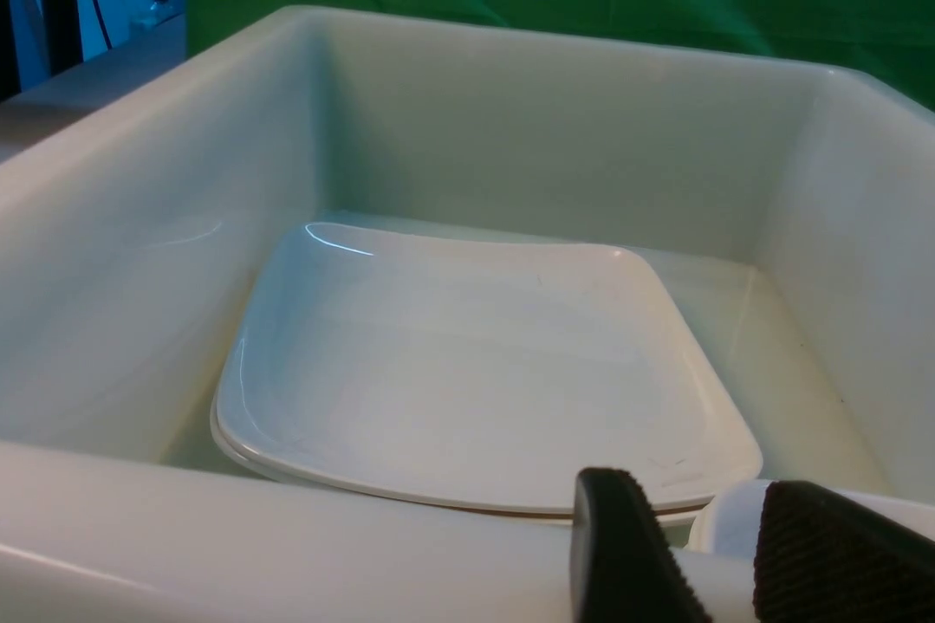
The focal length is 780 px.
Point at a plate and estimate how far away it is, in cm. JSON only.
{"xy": [456, 368], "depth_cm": 39.9}
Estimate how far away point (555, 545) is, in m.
0.129
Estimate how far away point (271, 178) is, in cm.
48.0
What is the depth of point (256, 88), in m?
0.444
